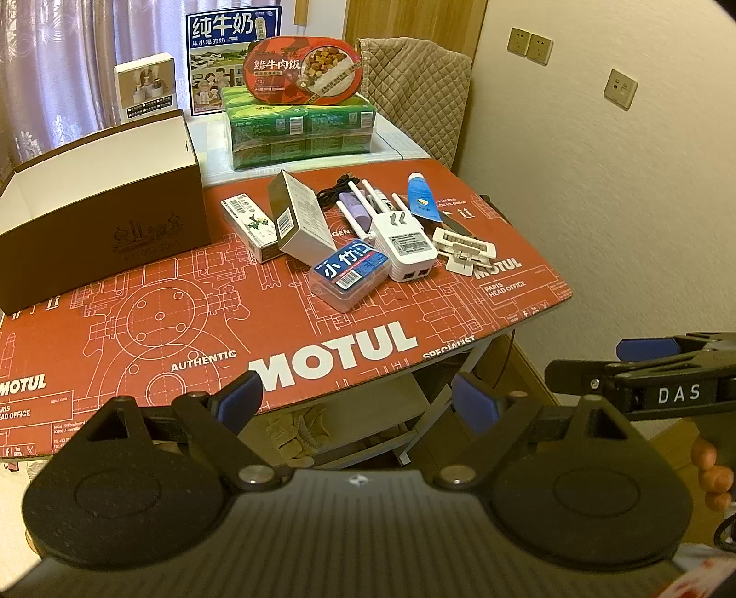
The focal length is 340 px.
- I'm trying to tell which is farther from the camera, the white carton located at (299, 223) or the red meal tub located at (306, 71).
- That's the red meal tub.
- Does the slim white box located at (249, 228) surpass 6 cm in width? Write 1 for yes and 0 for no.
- 0
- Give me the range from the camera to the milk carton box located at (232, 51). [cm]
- Roughly 63.4 cm.
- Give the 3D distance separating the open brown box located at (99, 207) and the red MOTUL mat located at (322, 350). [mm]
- That's roughly 298 mm.
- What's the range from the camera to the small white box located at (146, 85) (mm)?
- Estimated at 541 mm.
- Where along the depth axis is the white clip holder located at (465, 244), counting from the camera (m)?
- Roughly 0.440 m from the viewpoint.
